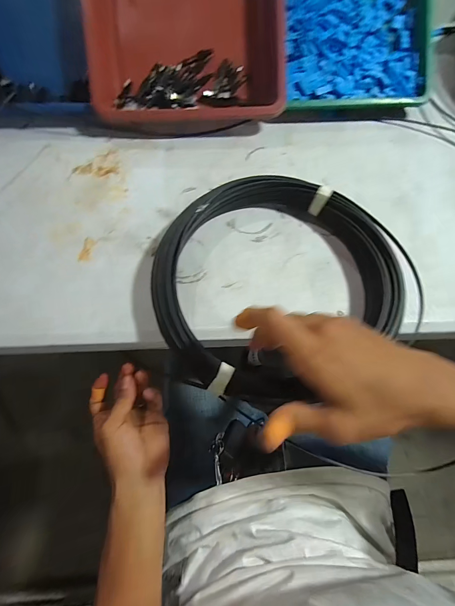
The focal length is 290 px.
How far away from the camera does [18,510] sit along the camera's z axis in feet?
2.999

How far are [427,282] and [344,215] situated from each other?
138 mm

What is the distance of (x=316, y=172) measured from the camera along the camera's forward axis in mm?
415

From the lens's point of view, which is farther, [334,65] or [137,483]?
[334,65]

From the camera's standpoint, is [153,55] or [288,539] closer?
[288,539]

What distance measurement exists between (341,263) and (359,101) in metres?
0.261

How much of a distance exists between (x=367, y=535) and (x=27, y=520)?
1.048m

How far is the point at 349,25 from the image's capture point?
0.429m

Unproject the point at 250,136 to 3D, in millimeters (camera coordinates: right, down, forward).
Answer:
(35, -250, 429)

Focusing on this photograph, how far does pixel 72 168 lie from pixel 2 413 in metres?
0.983

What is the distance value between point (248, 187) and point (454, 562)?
3.946 ft

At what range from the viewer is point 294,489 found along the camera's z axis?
37.3 centimetres

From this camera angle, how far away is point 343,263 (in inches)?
14.45

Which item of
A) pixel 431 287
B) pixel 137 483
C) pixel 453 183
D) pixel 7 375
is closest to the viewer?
pixel 137 483

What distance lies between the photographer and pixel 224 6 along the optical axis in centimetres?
42.4

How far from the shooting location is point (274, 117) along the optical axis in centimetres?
40.2

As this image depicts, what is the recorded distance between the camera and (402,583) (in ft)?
0.779

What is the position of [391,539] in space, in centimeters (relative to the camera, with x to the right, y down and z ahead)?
(20.8, 29.9, 36.0)

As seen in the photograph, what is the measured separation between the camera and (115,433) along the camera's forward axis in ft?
0.977

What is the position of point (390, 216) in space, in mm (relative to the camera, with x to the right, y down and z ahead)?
(230, -122, 403)

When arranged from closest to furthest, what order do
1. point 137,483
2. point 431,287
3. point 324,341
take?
point 324,341, point 137,483, point 431,287

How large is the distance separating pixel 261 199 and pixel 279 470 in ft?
1.179
